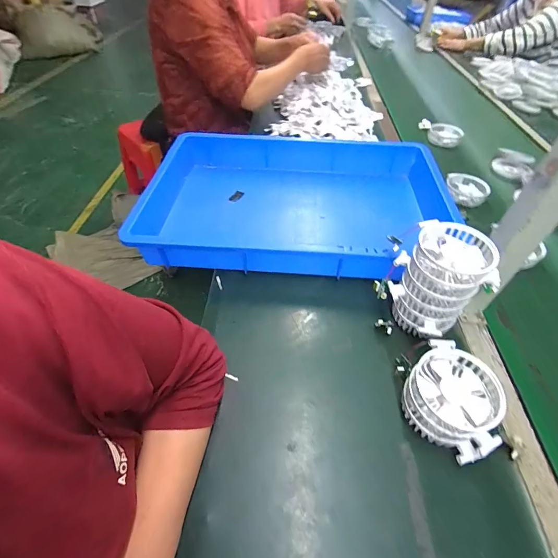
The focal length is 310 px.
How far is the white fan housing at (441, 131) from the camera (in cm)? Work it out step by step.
Edges: (418, 125), (464, 136)
True span ≈ 13.6 cm
Span in pixels = √((464 - 418)² + (136 - 125)²) = 47 px
Depth = focal length · true span / span in pixels = 310 · 13.6 / 47 = 89.7 cm
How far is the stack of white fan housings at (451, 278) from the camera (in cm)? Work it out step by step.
Edges: (435, 219), (435, 337)
True span ≈ 16.6 cm
Span in pixels = 337 - 219 = 118 px
Depth = focal length · true span / span in pixels = 310 · 16.6 / 118 = 43.6 cm
